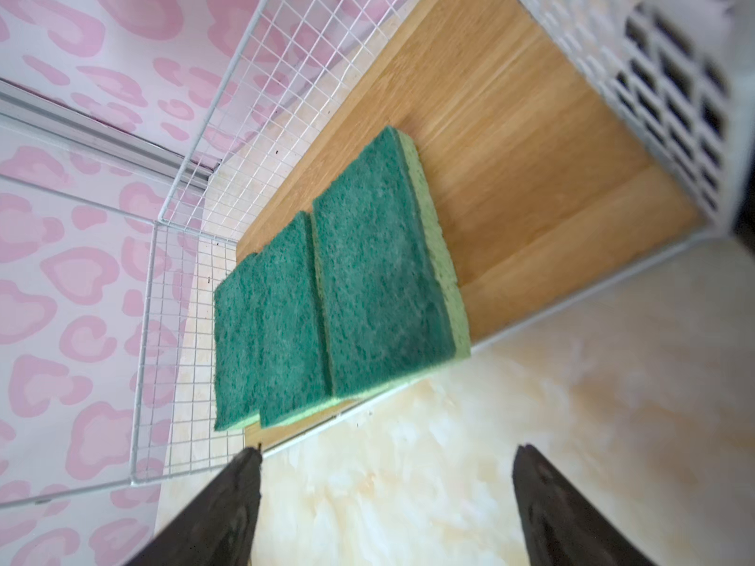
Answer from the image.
I'd like the distance from the camera to the green sponge at pixel (395, 315). -> roughly 5.5 inches
Guess the length of the green sponge at pixel (395, 315). -> roughly 4.5 inches
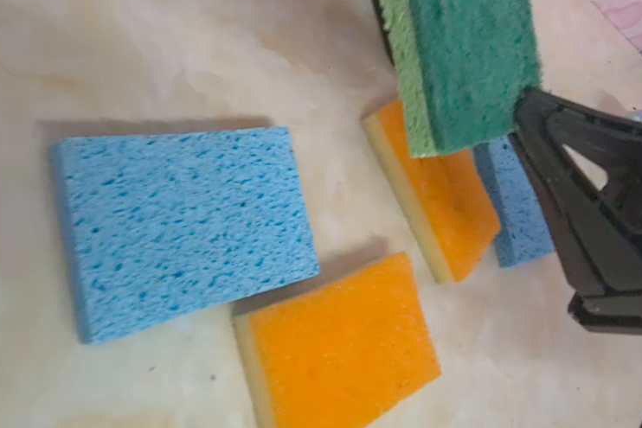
I'd like the distance from the camera to the blue sponge at pixel (185, 221). -> roughly 10.0 inches
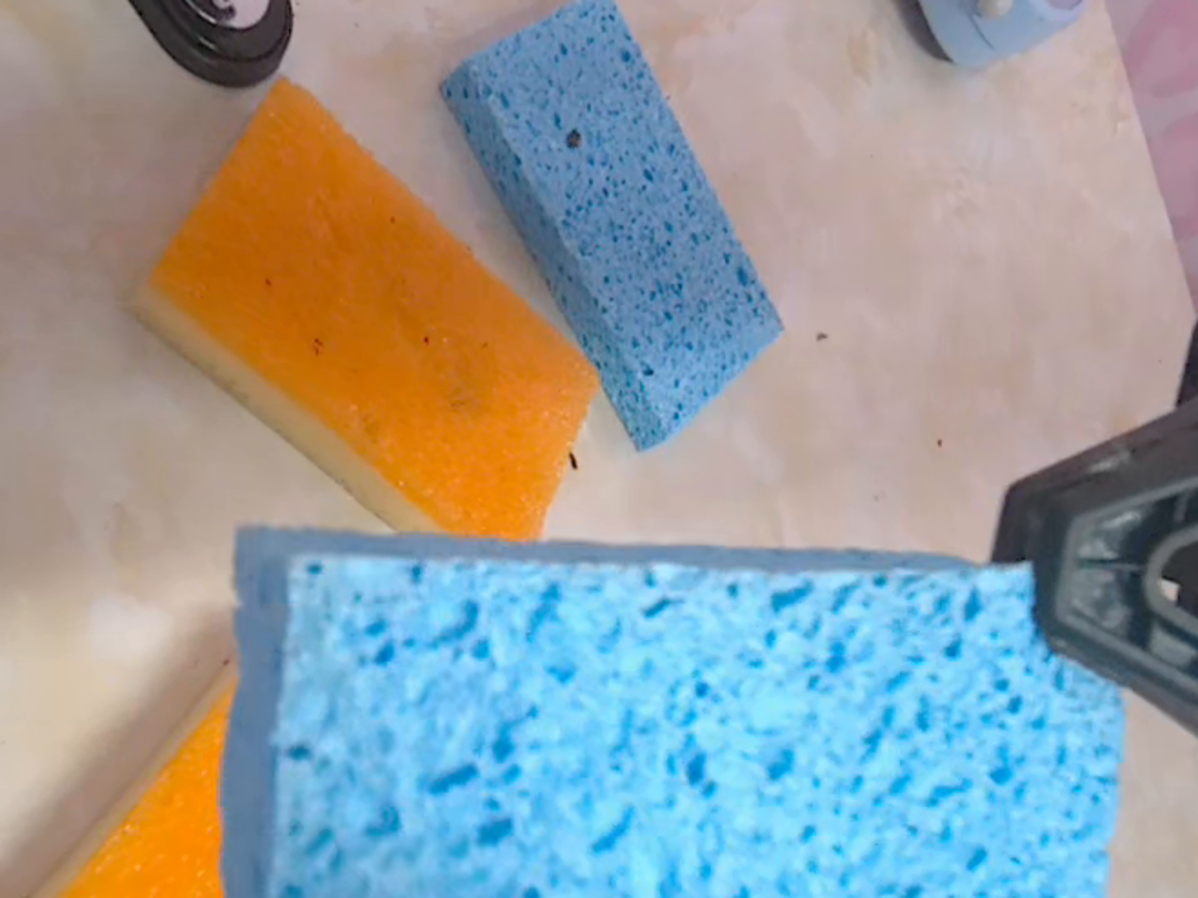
I'd like the distance from the camera to the blue sponge at pixel (668, 828). -> roughly 4.9 inches
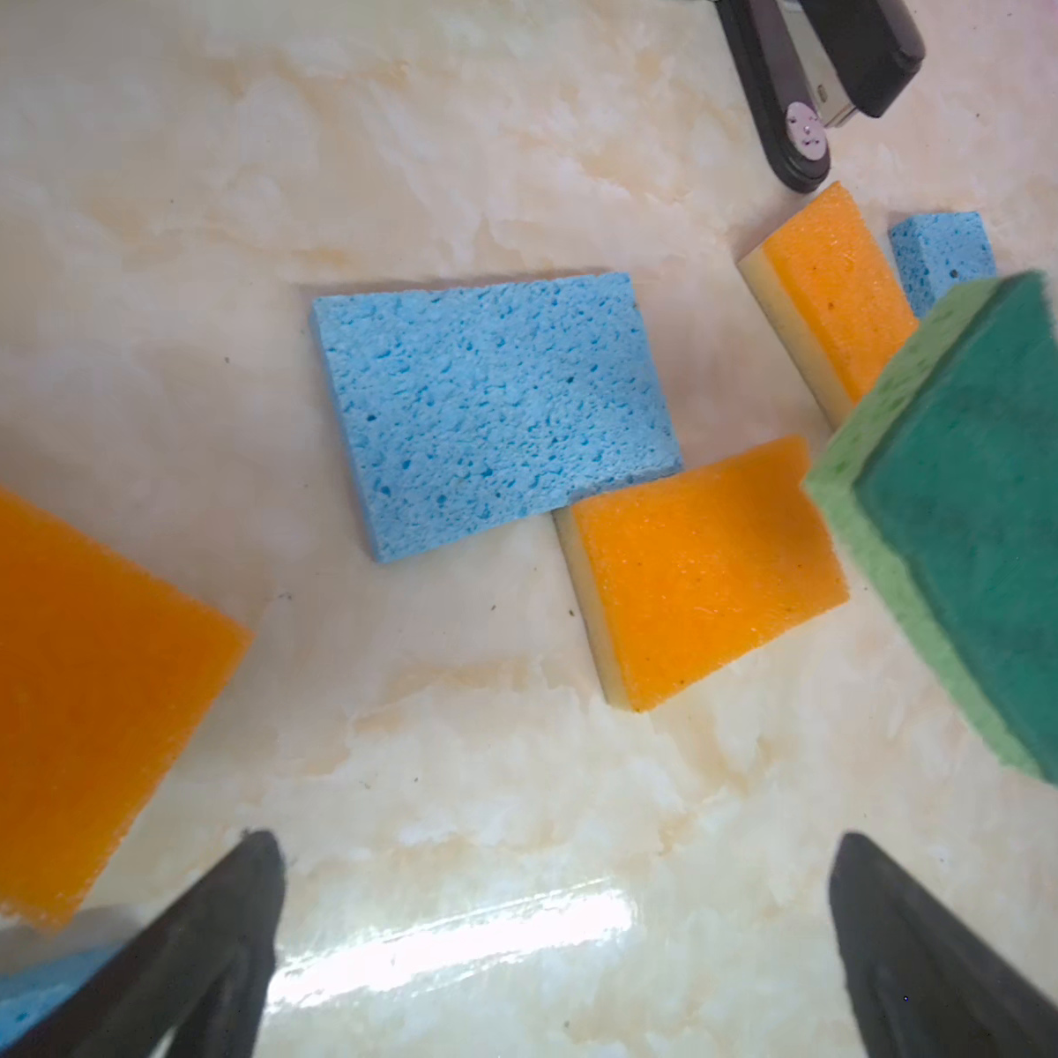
I'd like the distance from the camera to the blue sponge at pixel (499, 402). -> roughly 7.7 inches
